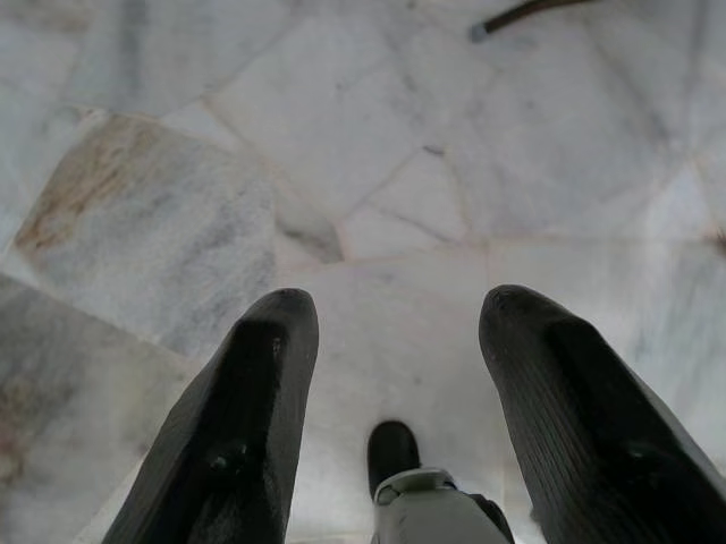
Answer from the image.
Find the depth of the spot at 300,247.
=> approx. 28.5 in
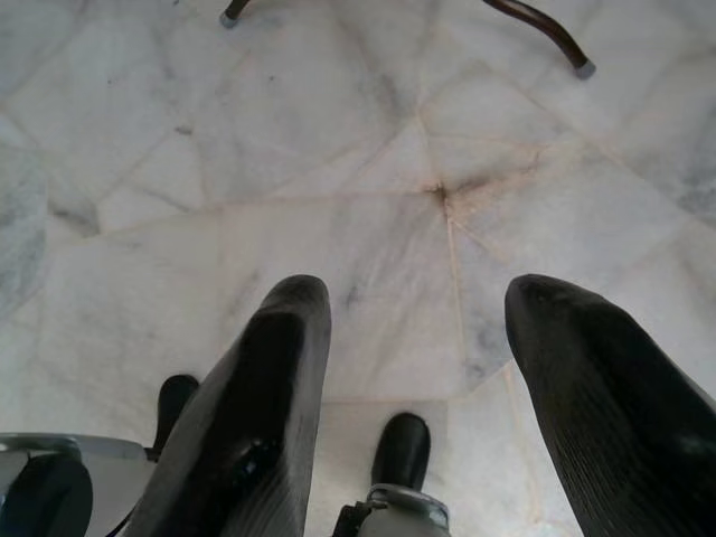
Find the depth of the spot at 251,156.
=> approx. 30.8 in
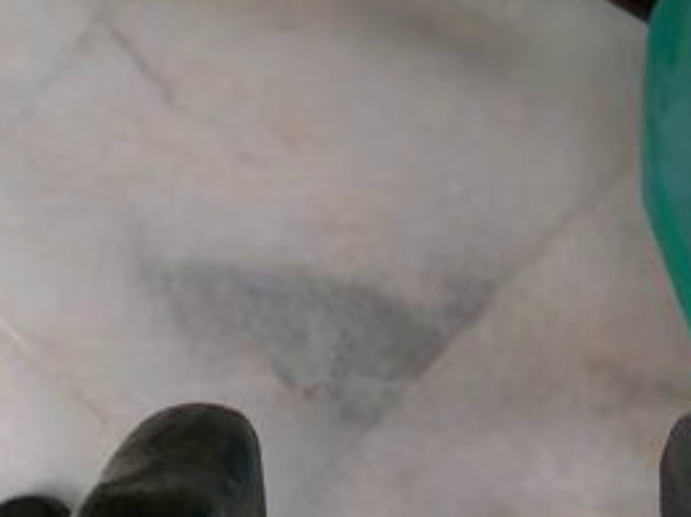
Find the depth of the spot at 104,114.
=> approx. 28.0 in
